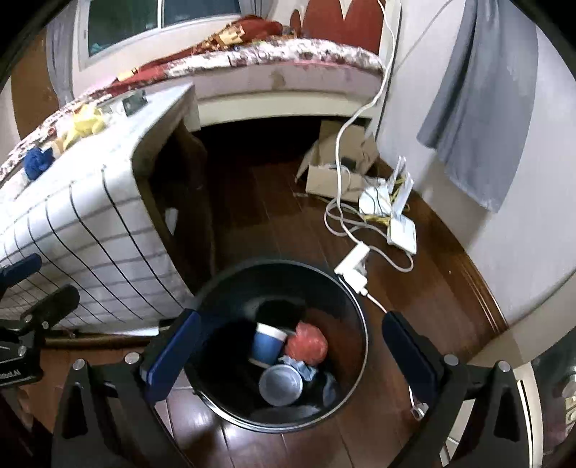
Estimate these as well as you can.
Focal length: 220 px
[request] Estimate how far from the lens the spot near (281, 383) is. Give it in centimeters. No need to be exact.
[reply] 37 cm.
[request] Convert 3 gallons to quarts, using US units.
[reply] 12 quarts
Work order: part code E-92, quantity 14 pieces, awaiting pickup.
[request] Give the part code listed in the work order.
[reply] The part code is E-92.
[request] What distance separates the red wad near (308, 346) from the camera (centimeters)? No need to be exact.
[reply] 39 cm.
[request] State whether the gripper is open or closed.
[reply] The gripper is open.
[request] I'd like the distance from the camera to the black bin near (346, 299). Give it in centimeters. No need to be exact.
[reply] 29 cm.
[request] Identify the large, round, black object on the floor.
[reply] It is an open bin with a few items inside.
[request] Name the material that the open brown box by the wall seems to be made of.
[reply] Cardboard
